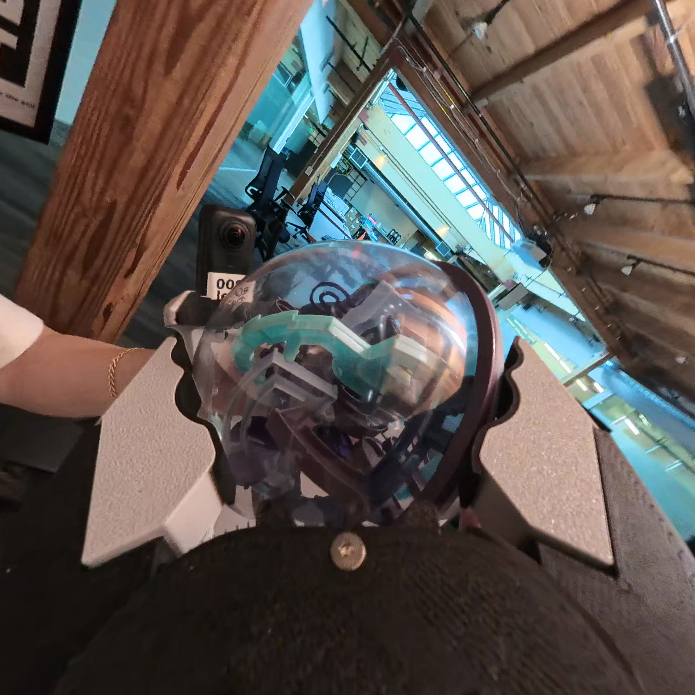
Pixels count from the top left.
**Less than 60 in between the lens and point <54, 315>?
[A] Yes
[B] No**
[A] Yes

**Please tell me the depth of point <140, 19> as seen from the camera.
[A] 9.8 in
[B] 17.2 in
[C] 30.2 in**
[B] 17.2 in

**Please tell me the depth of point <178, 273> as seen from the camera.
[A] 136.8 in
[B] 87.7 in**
[B] 87.7 in

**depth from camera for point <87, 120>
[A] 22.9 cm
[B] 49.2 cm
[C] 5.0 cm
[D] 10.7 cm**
[B] 49.2 cm

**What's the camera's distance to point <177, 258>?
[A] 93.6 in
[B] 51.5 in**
[A] 93.6 in

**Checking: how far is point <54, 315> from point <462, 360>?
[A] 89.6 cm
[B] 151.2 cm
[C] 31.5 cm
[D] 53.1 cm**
[A] 89.6 cm

